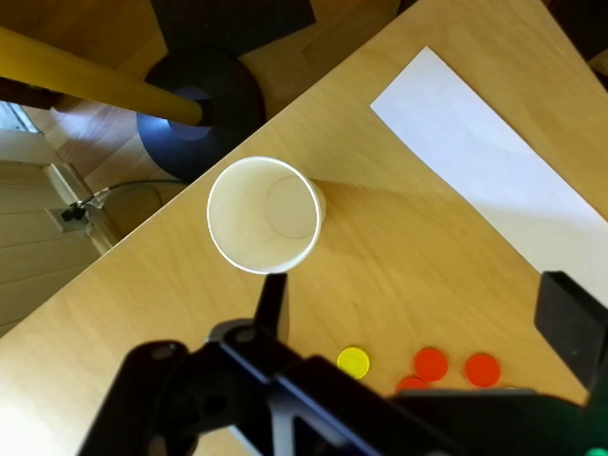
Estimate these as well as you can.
In this photo, of the spot at pixel (503, 265) and the spot at pixel (4, 317), the one closer to the camera is the spot at pixel (503, 265).
The depth of the paper cup @ (265, 215) is 471 mm.
The image puts the spot at pixel (328, 351) at a depth of 470 mm.
